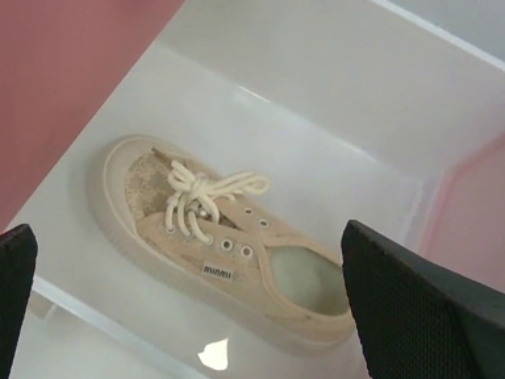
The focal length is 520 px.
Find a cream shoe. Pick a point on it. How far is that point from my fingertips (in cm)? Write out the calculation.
Where the fingertips would meet: at (184, 233), depth ≈ 14.9 cm
Cream shoe: at (187, 223), depth ≈ 39.4 cm
Forward = object depth - fingertip depth = 39.4 - 14.9 = 24.5 cm
Right of the fingertips ≈ -0.1 cm
Down from the fingertips ≈ 2.3 cm
Total distance = sqrt(forward^2 + right^2 + down^2) = sqrt(24.5^2 + (-0.1)^2 + 2.3^2) = 24.6 cm
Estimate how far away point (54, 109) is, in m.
0.228
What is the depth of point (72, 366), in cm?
48.2
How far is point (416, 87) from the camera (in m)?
0.422
